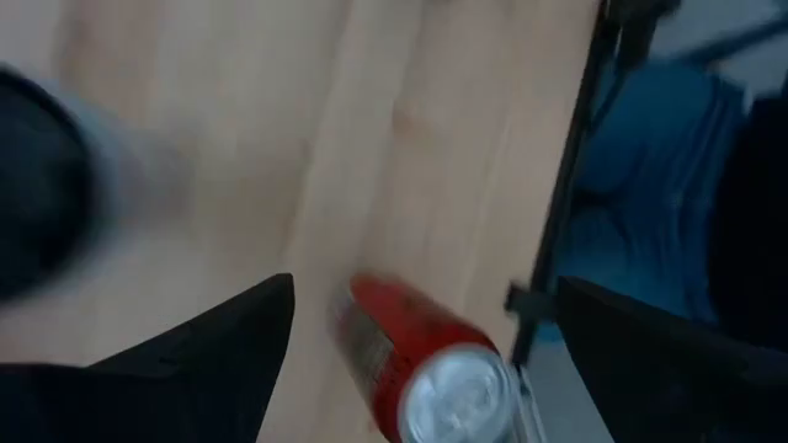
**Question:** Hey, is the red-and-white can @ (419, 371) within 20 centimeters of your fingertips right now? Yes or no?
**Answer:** Yes

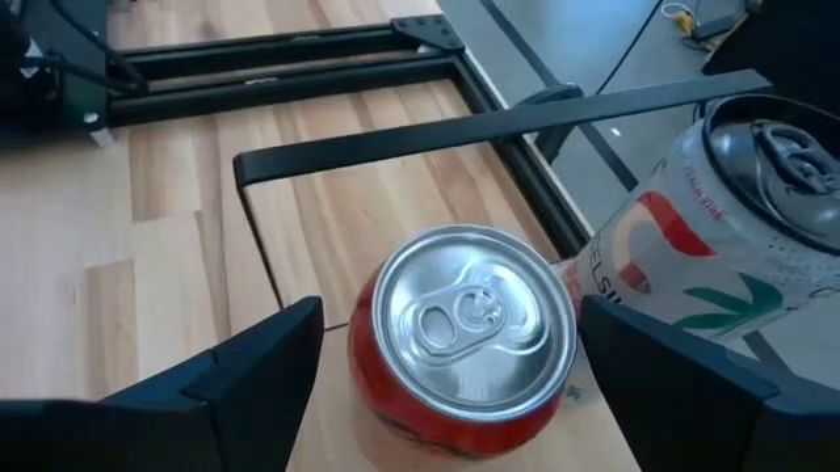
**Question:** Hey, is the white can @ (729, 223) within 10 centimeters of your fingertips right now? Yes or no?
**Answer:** Yes

